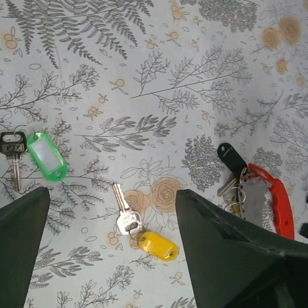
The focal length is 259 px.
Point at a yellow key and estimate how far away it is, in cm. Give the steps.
Location: (159, 244)
Endpoints: (153, 256), (163, 237)
Size in pixels = sqrt((163 - 153)^2 + (256 - 237)^2) = 21 px
Real size ≈ 2.2 cm
Depth = focal length * real size / size in pixels = 259 * 2.2 / 21 = 27.1 cm
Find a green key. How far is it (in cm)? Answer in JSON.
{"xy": [46, 156], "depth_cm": 23.3}
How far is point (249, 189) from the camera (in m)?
0.32
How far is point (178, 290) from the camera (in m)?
0.28
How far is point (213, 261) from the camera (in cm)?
9.8
